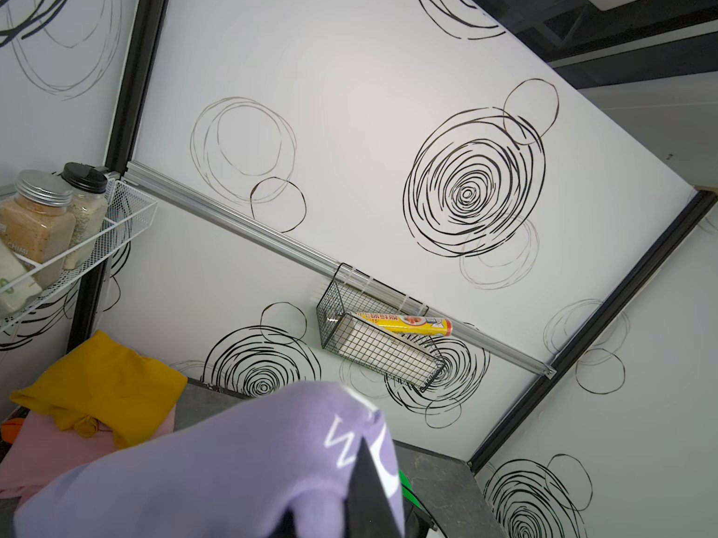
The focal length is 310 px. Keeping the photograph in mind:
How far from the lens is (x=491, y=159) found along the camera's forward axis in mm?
715

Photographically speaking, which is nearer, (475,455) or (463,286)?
(463,286)

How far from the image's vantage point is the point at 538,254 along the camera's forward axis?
83.2 cm

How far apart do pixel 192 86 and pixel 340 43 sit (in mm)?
284

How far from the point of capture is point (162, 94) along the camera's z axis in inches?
21.91

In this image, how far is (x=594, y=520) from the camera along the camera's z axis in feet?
2.546

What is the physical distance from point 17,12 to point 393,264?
0.685 meters

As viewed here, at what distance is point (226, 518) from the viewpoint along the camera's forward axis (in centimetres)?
6.5

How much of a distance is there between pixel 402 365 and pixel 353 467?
1.995 feet

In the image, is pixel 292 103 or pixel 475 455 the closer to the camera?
pixel 292 103

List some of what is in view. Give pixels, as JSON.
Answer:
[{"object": "cloth", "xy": [202, 476]}]

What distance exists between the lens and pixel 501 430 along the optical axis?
1.041 m

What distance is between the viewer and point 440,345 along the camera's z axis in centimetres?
90.3

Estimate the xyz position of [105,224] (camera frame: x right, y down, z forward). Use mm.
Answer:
(-404, -66, 466)

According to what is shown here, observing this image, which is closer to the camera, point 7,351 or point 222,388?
point 7,351

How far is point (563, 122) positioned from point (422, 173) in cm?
31.0

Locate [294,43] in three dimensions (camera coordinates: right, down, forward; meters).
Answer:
(-0.120, -0.382, 0.566)

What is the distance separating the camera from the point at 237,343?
0.774 m
